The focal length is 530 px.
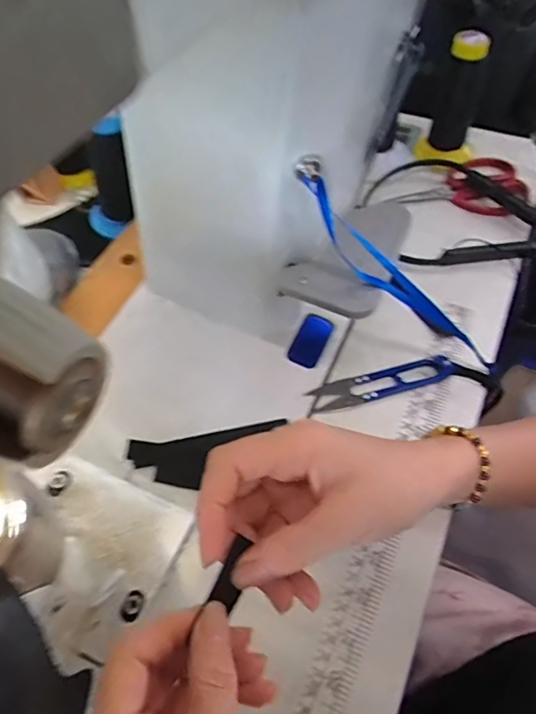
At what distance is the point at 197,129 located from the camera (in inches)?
11.26

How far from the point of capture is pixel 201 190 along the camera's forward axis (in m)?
0.324

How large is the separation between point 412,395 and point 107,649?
27.9 cm

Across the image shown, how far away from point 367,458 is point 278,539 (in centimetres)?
5.7

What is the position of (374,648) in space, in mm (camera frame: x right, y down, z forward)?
(66, 180, 323)

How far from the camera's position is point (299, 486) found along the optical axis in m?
0.252

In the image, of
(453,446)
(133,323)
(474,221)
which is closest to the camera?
(453,446)

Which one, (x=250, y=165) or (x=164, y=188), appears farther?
(x=164, y=188)

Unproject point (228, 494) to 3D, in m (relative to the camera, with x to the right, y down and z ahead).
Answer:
(-0.017, 0.059, 0.225)

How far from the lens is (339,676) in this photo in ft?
1.028

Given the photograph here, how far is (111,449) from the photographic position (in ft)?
1.261

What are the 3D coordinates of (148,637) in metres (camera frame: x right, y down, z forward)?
(-0.048, 0.112, 0.210)

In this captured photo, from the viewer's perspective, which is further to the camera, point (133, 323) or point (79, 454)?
point (133, 323)

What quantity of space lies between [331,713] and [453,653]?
23.3cm

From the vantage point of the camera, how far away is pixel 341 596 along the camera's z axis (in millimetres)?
337

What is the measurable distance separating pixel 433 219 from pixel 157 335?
0.316 meters

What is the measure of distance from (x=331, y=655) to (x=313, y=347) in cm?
22.6

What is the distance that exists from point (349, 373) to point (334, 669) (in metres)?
0.222

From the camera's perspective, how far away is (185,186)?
32.5cm

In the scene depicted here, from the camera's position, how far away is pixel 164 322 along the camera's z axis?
45.2cm

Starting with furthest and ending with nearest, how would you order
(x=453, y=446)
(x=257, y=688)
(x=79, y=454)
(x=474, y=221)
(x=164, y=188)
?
(x=474, y=221)
(x=79, y=454)
(x=164, y=188)
(x=453, y=446)
(x=257, y=688)

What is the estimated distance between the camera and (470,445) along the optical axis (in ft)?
0.924

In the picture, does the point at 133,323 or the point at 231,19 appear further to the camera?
the point at 133,323
